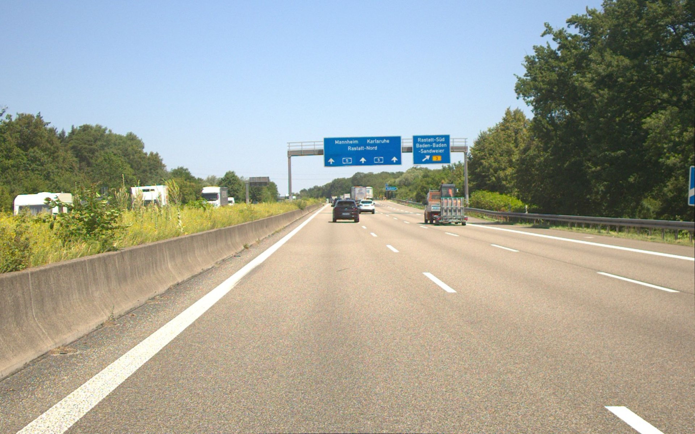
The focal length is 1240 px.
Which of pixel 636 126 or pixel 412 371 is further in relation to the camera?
pixel 636 126

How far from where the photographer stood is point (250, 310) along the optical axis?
17.6m

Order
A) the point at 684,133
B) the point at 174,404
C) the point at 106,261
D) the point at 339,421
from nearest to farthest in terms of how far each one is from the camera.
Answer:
1. the point at 339,421
2. the point at 174,404
3. the point at 106,261
4. the point at 684,133

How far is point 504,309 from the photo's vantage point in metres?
17.9

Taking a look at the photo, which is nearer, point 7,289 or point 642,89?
point 7,289

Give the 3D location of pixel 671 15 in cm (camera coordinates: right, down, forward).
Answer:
(1807, -1083, 6863)

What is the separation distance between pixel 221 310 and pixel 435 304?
3340mm

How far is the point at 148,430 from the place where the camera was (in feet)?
27.5

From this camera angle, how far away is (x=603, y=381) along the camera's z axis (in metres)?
10.7

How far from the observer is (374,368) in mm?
11487

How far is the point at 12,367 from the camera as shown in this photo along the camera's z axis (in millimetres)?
10529

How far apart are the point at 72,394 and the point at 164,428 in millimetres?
1742

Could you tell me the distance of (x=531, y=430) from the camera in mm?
8389

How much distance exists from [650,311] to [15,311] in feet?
31.6

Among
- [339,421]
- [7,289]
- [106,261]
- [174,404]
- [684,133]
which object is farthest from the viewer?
[684,133]

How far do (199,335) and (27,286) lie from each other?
2.85 meters

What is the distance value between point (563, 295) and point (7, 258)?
1061 centimetres

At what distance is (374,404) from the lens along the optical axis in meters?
9.42

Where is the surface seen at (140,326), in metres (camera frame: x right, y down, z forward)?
(-2.49, 1.38, 15.11)

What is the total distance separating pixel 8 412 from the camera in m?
8.96

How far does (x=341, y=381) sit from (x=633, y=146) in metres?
62.3

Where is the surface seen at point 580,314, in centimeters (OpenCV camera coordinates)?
(322, 140, 1700)

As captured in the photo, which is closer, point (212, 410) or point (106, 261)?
point (212, 410)
